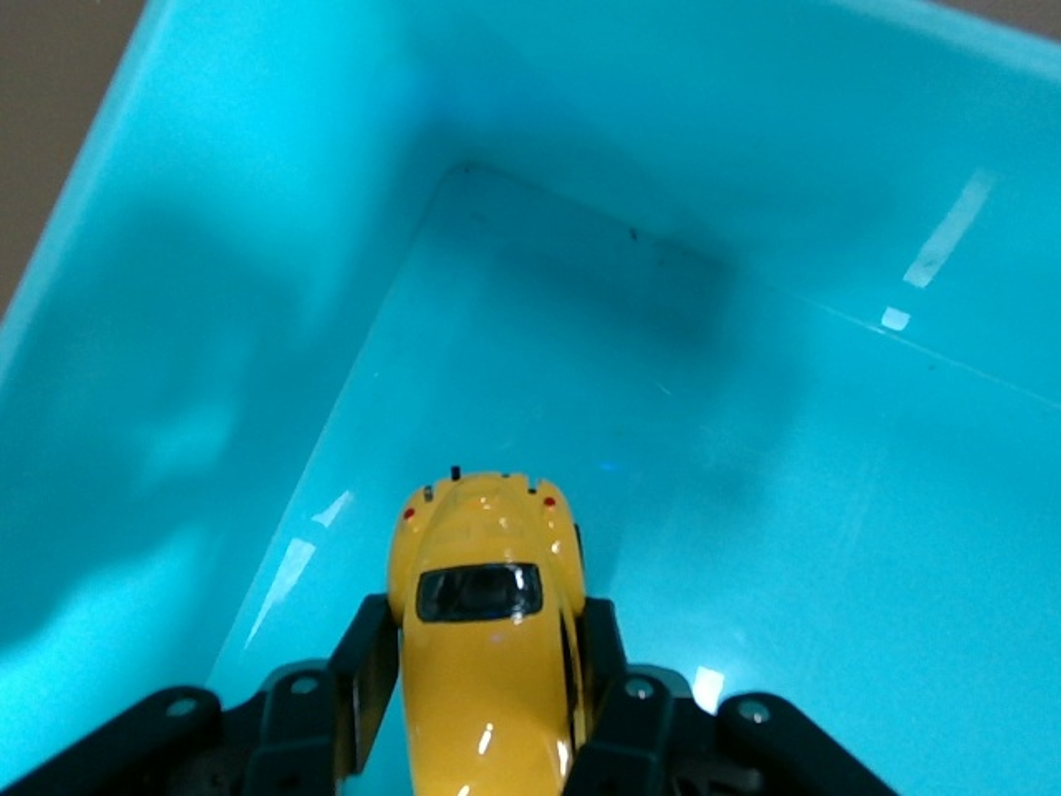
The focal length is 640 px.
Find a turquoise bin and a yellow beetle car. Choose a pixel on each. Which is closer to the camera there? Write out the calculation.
Turquoise bin: at (708, 266), depth ≈ 18.0 cm
Yellow beetle car: at (484, 576), depth ≈ 14.0 cm
Comparison: 14.0 < 18.0
Closer to the camera: yellow beetle car
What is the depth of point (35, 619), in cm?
12.7
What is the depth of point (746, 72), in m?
0.11
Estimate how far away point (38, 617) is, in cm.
12.8
